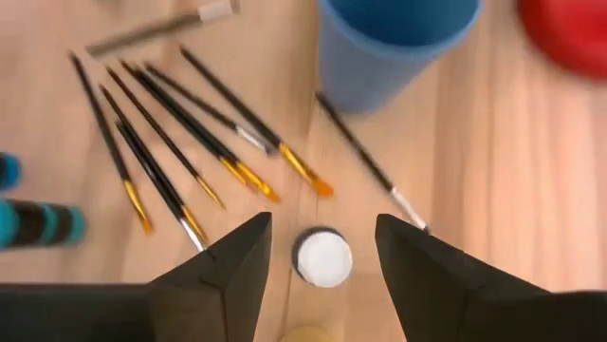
Operator: From fingertips to the black bottle at x=322, y=256, what's the distance? In cm, please. Number only.
Robot: 4.7
